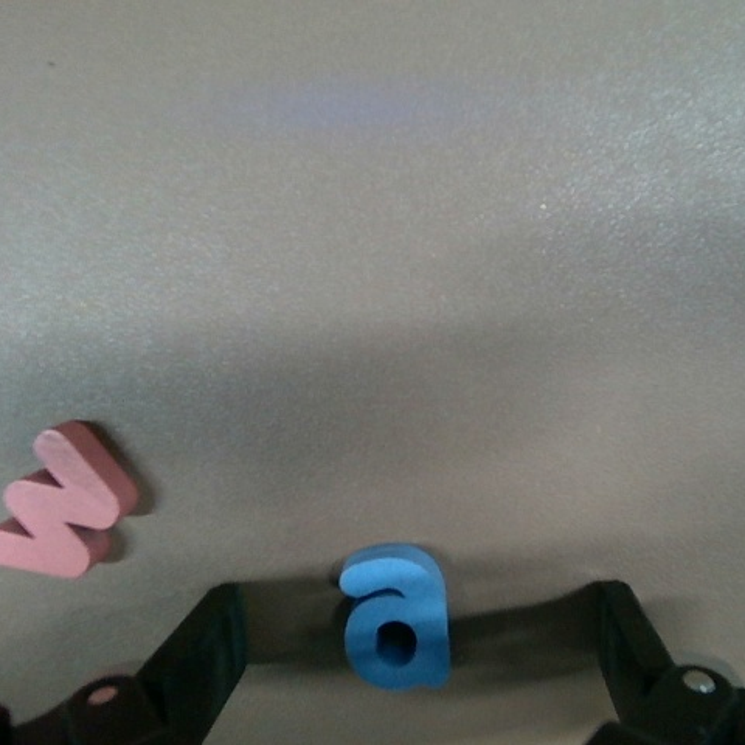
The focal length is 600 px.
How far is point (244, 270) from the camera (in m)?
0.133
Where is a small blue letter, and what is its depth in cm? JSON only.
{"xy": [399, 620], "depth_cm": 13.7}
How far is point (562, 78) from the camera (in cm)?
12.7
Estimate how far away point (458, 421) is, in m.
0.138
